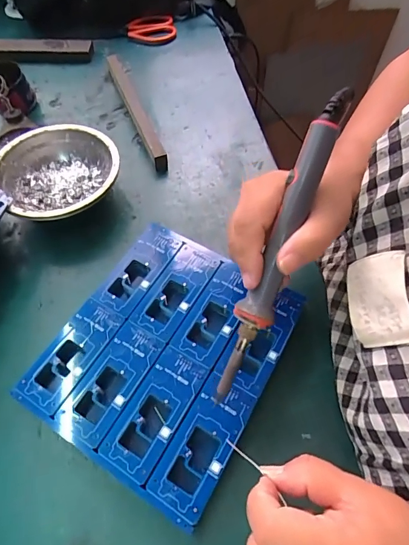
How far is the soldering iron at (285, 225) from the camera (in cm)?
24.5
